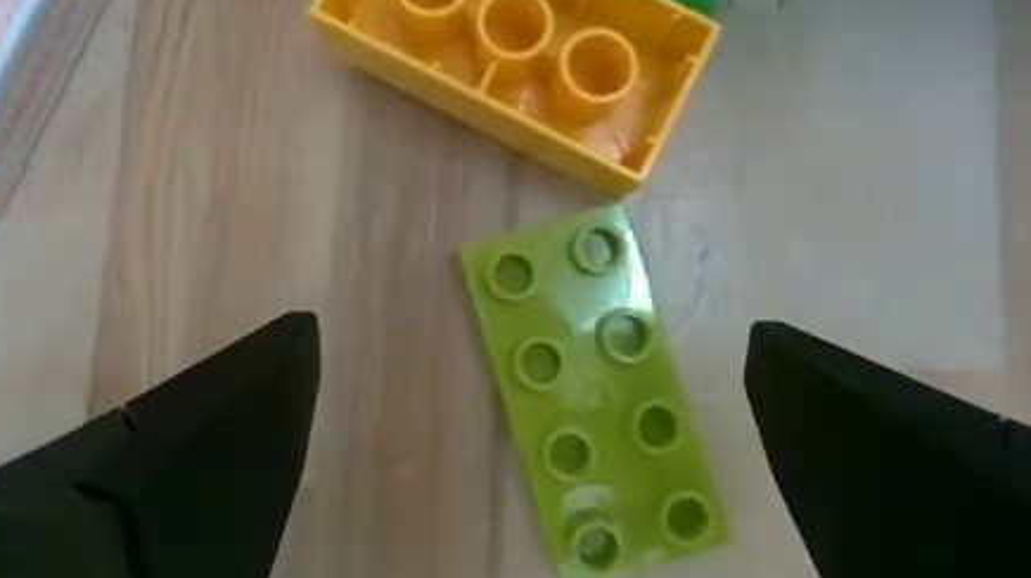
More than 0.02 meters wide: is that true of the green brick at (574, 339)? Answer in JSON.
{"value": true}

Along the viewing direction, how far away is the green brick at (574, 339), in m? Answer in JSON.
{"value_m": 0.139}

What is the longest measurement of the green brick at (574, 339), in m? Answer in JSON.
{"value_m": 0.062}

